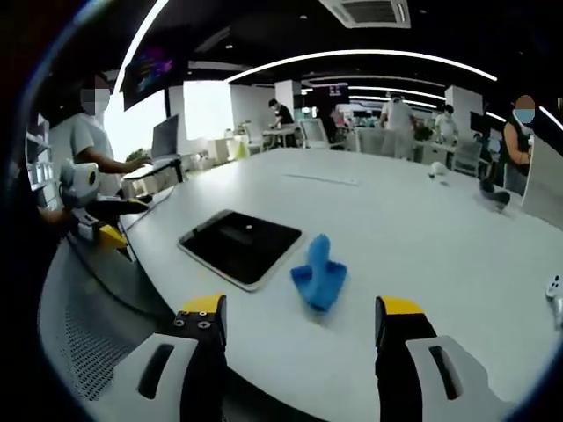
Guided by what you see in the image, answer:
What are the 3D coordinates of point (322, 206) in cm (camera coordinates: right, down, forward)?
(7.6, -2.4, 46.1)

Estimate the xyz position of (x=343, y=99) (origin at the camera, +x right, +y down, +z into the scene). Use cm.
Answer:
(82.4, -185.2, 247.4)

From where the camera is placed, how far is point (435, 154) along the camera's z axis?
6.732ft

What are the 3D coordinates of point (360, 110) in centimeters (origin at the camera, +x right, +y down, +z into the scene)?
(228.0, -351.7, 519.3)

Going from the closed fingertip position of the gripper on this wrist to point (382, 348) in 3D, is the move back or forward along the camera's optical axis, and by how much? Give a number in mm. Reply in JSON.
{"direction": "back", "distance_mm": 61}

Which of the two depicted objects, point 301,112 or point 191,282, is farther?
point 301,112

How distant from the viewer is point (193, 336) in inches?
2.39

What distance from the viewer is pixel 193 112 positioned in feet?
13.206

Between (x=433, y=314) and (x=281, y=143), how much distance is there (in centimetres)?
424.9

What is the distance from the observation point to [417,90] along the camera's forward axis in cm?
384.7

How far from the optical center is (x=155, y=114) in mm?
3033

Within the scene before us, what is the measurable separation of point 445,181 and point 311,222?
27.82 inches

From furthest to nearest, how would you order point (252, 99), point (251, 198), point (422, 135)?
point (252, 99)
point (422, 135)
point (251, 198)

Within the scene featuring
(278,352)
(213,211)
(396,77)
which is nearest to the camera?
(278,352)

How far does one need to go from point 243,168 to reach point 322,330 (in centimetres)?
83.0

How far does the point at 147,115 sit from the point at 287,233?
4.822 metres

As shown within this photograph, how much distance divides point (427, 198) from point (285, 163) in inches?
25.59

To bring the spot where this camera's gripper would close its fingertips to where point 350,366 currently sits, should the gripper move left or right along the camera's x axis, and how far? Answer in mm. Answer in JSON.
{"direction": "right", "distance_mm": 49}

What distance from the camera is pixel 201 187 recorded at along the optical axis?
66.9 centimetres

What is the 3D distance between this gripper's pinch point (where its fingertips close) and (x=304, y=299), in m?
0.113

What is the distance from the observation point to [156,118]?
3084mm

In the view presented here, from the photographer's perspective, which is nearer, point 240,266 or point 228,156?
point 240,266

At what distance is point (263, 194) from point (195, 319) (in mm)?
489

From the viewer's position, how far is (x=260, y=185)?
0.630 metres

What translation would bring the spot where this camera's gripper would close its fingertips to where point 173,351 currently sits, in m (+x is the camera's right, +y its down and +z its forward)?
(-0.057, -0.003, -0.081)

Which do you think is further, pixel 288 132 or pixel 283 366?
pixel 288 132

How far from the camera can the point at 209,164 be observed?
4.349 metres
